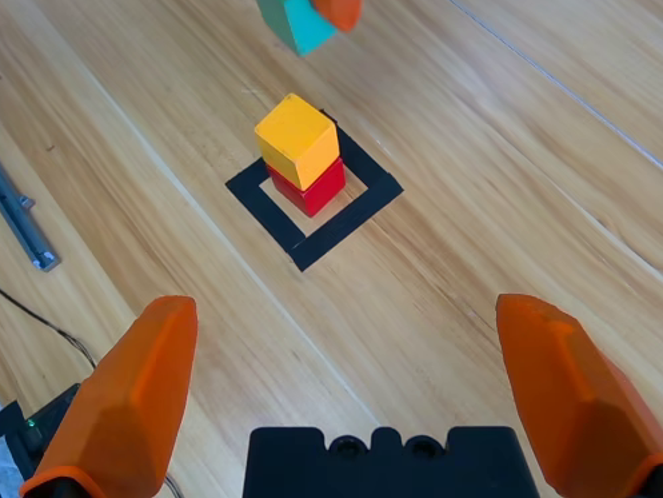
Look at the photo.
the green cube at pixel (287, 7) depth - 275 millimetres
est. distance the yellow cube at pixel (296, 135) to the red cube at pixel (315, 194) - 53 millimetres
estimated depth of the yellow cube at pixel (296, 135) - 350 millimetres
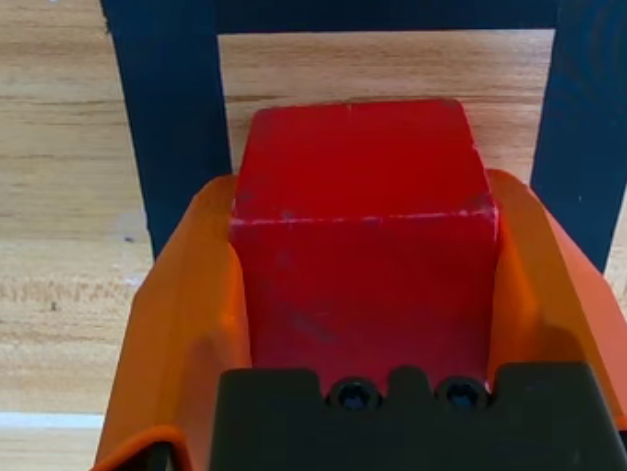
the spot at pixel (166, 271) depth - 116 millimetres
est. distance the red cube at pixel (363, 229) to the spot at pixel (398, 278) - 11 millimetres
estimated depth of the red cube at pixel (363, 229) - 114 millimetres
